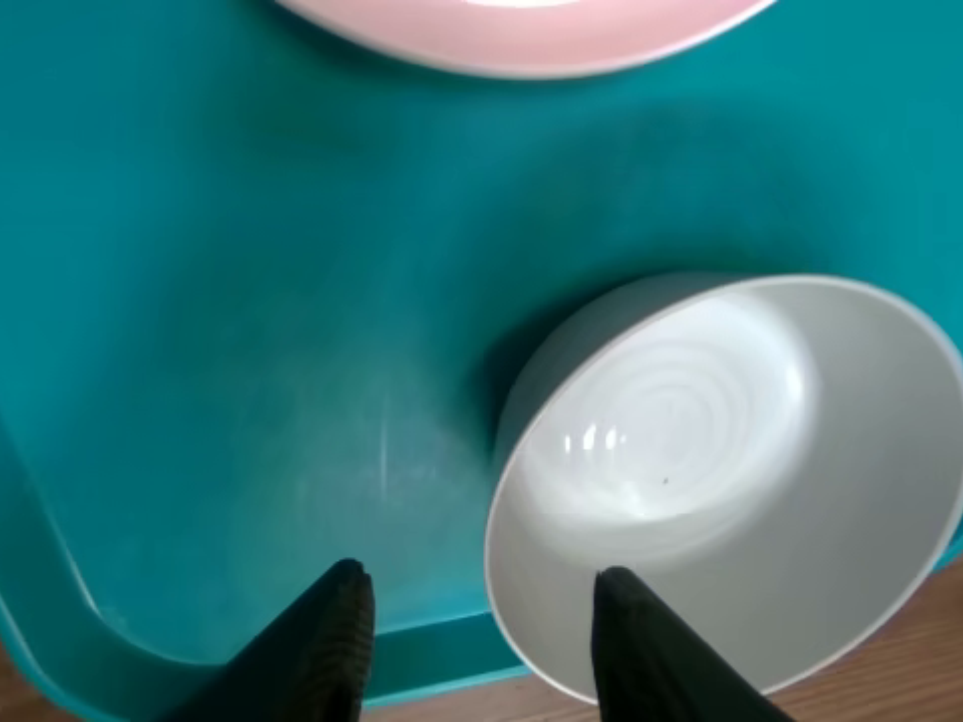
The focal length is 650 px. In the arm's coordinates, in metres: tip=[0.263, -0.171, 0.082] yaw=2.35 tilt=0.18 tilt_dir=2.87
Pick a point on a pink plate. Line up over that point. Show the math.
Pink plate: pixel (498, 39)
Going straight down, the gripper lands at: (431, 372)
Error right in the picture ~ 0.014 m
Error up in the picture ~ 0.080 m
Picture right, in the arm's axes = (cos(yaw), sin(yaw)) = (cos(2.35), sin(2.35)) = (-0.703, 0.711)
Picture up, in the arm's axes = (-sin(yaw), cos(yaw)) = (-0.711, -0.703)
Move = error right * picture right + error up * picture up = 0.014 * (-0.703, 0.711) + 0.080 * (-0.711, -0.703) = (-0.067, -0.046) m
Goal = tip + move = (0.263, -0.171) + (-0.067, -0.046) = (0.196, -0.217) m
Distance to move = sqrt((-0.067)**2 + (-0.046)**2) = 0.081 m
Lined up already (within 0.02 m)? 0.081 >= 0.02, so no
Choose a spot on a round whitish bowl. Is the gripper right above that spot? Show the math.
Round whitish bowl: pixel (739, 430)
Going straight down, the gripper lands at: (431, 372)
Error right in the picture ~ 0.092 m
Error up in the picture ~ -0.023 m
Picture right, in the arm's axes = (cos(yaw), sin(yaw)) = (cos(2.35), sin(2.35)) = (-0.703, 0.711)
Picture up, in the arm's axes = (-sin(yaw), cos(yaw)) = (-0.711, -0.703)
Move = error right * picture right + error up * picture up = 0.092 * (-0.703, 0.711) + (-0.023) * (-0.711, -0.703) = (-0.048, 0.082) m
Goal = tip + move = (0.263, -0.171) + (-0.048, 0.082) = (0.215, -0.089) m
Distance to move = sqrt((-0.048)**2 + 0.082**2) = 0.095 m
Lined up (within 0.02 m)? 0.095 >= 0.02, so no
